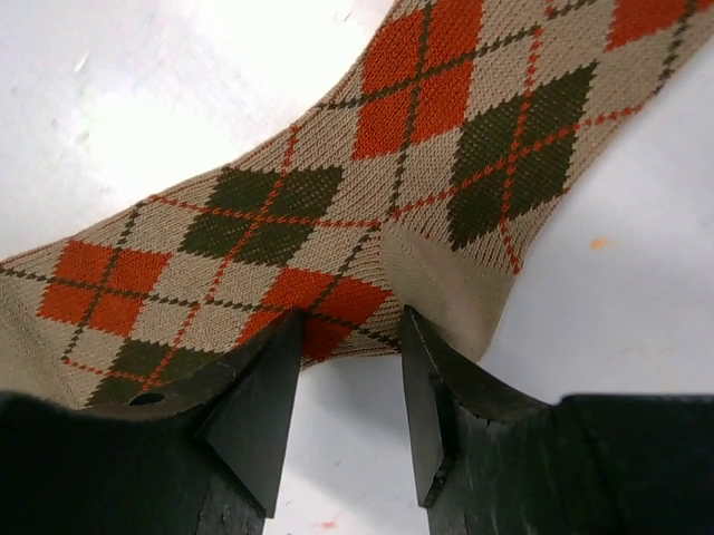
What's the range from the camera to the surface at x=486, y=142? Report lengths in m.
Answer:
Roughly 0.131 m.
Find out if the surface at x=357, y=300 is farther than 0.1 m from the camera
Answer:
Yep.
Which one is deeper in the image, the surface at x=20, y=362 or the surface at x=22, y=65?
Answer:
The surface at x=20, y=362, by depth.
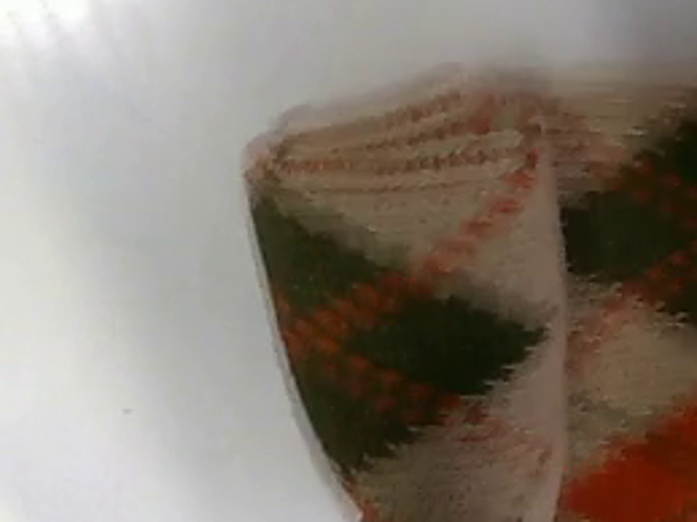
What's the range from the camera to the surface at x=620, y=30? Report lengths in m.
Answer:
Roughly 0.136 m.
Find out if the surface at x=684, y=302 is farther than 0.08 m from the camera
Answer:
Yep.
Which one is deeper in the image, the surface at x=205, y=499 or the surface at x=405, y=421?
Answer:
The surface at x=205, y=499, by depth.
